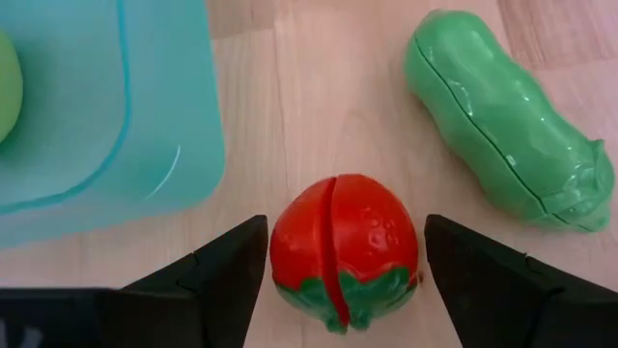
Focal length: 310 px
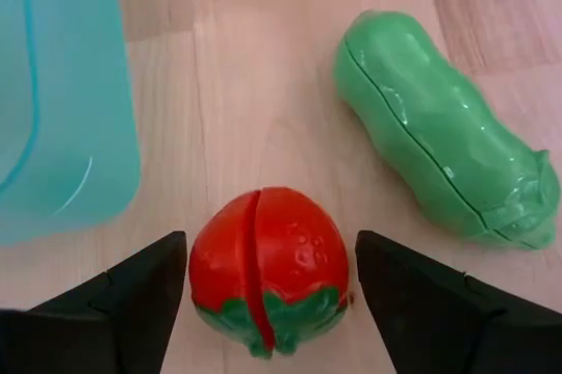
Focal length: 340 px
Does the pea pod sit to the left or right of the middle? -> right
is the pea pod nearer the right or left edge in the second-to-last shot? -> right
